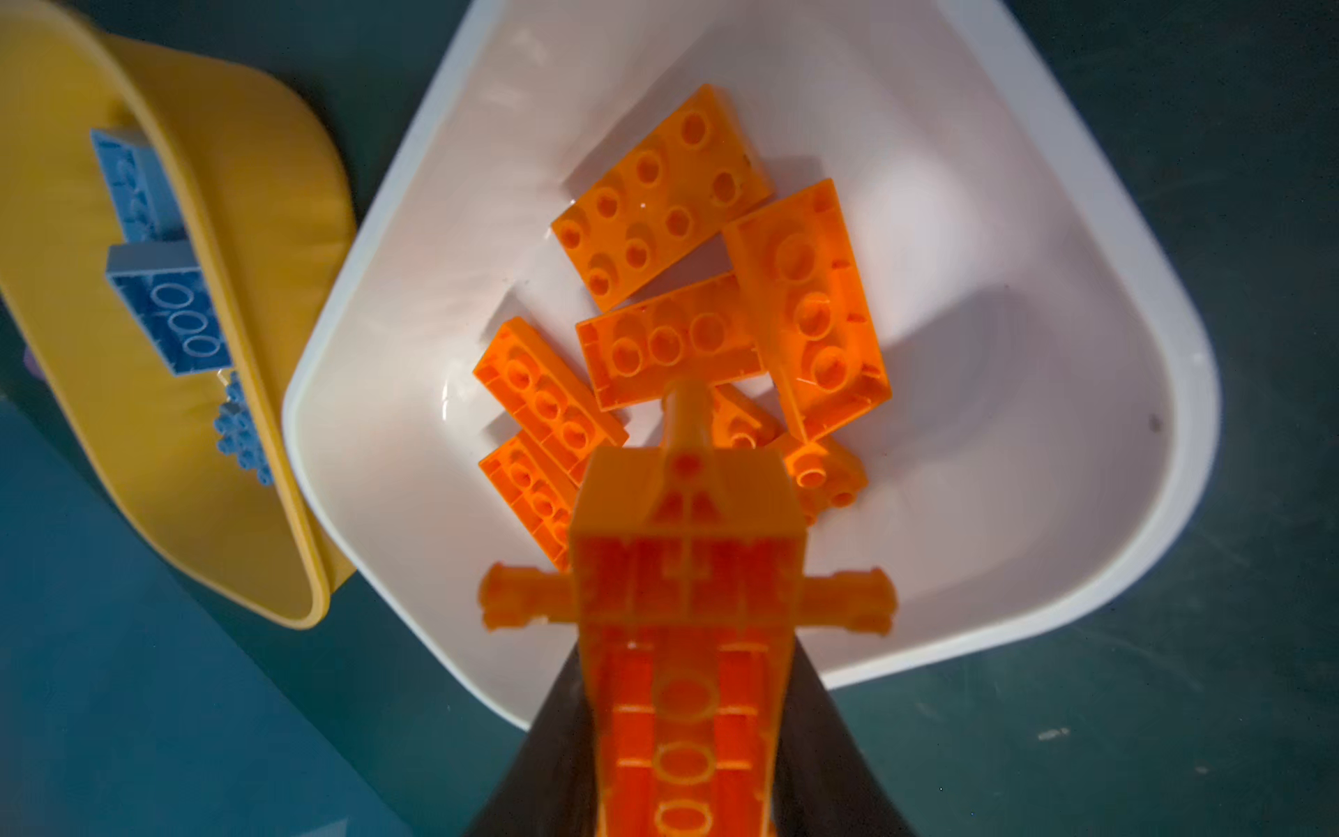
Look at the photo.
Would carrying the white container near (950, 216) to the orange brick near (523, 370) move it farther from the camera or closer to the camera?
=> farther
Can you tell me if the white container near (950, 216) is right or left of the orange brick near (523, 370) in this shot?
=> right
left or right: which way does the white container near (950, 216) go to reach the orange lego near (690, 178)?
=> left
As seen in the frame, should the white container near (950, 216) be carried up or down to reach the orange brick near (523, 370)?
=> down
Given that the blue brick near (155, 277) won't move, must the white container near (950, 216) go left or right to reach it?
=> left
